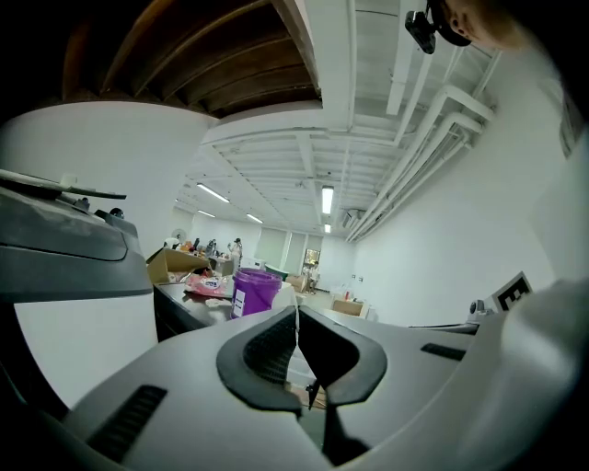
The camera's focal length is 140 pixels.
Query: Which lies at a shorter distance from the camera: the spot at pixel x=328, y=201 or the spot at pixel x=402, y=266?
[A] the spot at pixel x=328, y=201 [B] the spot at pixel x=402, y=266
Result: B
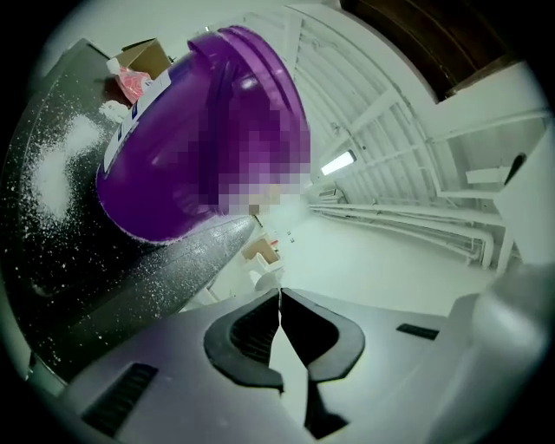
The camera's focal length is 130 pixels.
Query: Which lies at a shorter distance from the camera: the spot at pixel x=245, y=270 or the spot at pixel x=213, y=251?
[A] the spot at pixel x=213, y=251 [B] the spot at pixel x=245, y=270
Result: A
